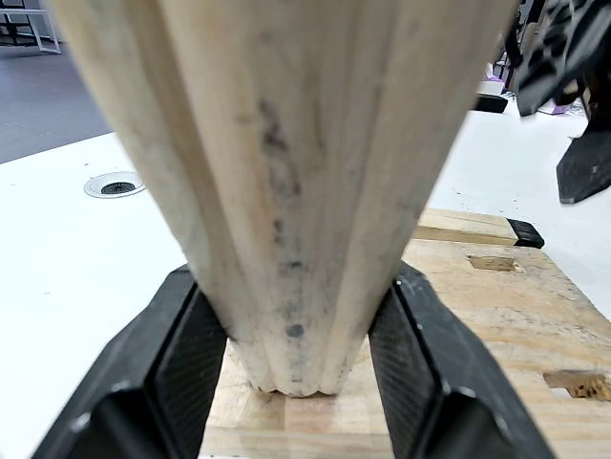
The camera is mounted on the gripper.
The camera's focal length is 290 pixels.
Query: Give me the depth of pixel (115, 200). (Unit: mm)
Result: Approximately 259 millimetres.
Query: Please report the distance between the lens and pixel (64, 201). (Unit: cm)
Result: Pixel (64, 201) sits about 24.8 centimetres away.
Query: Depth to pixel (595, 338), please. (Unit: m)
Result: Approximately 0.140 metres.
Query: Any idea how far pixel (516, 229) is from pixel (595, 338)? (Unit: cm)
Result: approx 11.2 centimetres
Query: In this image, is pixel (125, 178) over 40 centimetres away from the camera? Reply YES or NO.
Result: NO
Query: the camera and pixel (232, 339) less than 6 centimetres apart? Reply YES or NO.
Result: NO
